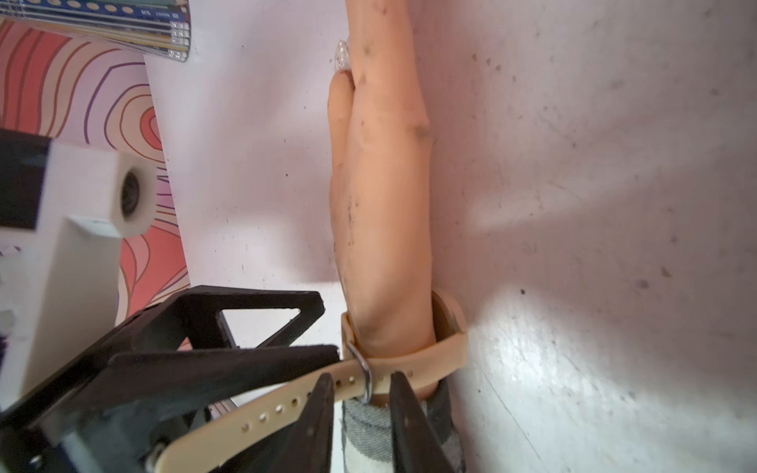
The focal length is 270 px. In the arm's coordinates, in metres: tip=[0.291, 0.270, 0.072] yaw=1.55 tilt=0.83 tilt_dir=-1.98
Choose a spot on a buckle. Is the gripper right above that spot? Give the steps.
Buckle: pixel (364, 364)
Where the gripper would land: (404, 362)
Offset right in the image ≈ -0.010 m
Offset up in the image ≈ 0.001 m
Image right, in the arm's axes = (cos(yaw), sin(yaw)) = (cos(1.55), sin(1.55)) = (0.021, 1.000)
Image up, in the arm's axes = (-sin(yaw), cos(yaw)) = (-1.000, 0.021)
Move = offset right · image right + offset up · image up = -0.010 · (0.021, 1.000) + 0.001 · (-1.000, 0.021) = (-0.001, -0.010) m
New position = tip + move = (0.291, 0.270) + (-0.001, -0.010) = (0.290, 0.260) m
Length of the move = √((-0.001)² + (-0.010)²) = 0.010 m
Lined up (within 0.02 m)? 0.010 < 0.02, so yes
